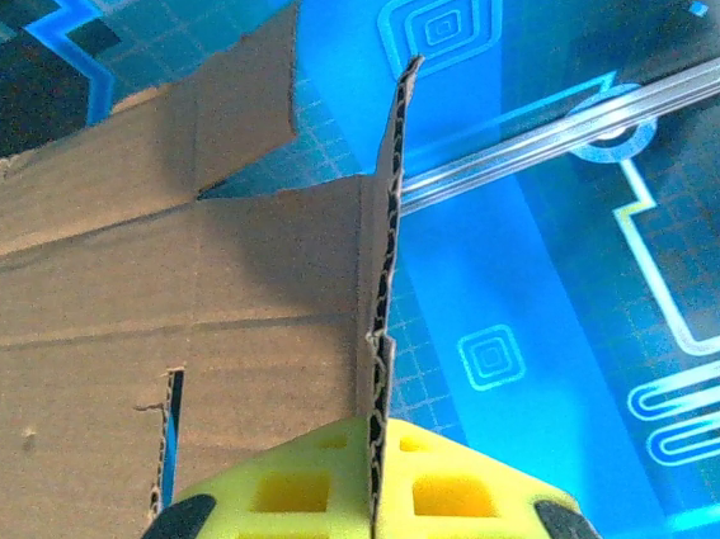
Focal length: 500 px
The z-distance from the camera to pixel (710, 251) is 61.8 cm.
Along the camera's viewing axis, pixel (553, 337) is 64.7 cm out.
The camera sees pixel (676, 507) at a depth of 57.6 cm.
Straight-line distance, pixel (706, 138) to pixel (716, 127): 2.0 cm.
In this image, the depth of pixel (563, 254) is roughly 66.5 cm.
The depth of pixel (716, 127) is 64.5 cm.
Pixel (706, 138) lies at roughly 64.5 cm from the camera.
